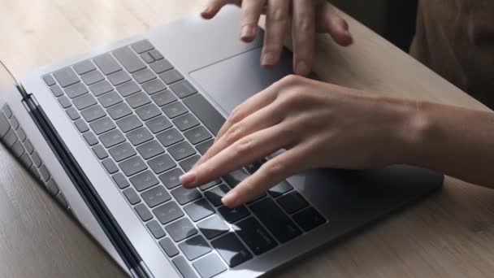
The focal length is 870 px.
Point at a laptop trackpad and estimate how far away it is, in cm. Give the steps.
Location: (240, 77)
Edge pixels: (202, 88), (291, 63)
Apparent span = √((291 - 202)² + (88 - 63)²) = 92 px
Physical span ≈ 8.4 cm
Depth = focal length · physical span / apparent span = 870 · 8.4 / 92 = 79.4 cm
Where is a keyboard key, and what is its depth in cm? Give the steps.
Location: (275, 220)
Edge pixels: (255, 202), (293, 237)
Apparent span = √((293 - 255)² + (237 - 202)²) = 52 px
Physical span ≈ 3.8 cm
Depth = focal length · physical span / apparent span = 870 · 3.8 / 52 = 63.6 cm
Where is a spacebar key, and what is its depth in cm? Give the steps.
Location: (205, 112)
Edge pixels: (189, 97), (220, 128)
Apparent span = √((220 - 189)² + (128 - 97)²) = 44 px
Physical span ≈ 3.8 cm
Depth = focal length · physical span / apparent span = 870 · 3.8 / 44 = 75.1 cm
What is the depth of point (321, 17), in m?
0.82
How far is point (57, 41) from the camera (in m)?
0.87
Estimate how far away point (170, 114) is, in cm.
75.4
